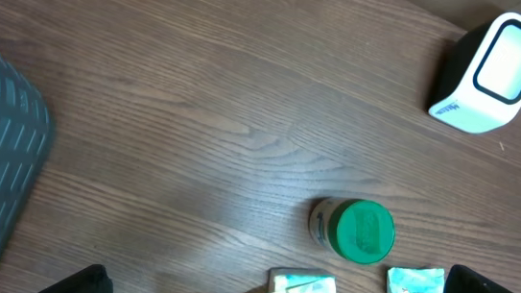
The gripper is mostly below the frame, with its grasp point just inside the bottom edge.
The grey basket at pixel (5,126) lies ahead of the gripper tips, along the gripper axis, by 14.8 cm.
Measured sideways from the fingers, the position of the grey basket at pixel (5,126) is 19.0 cm to the left.
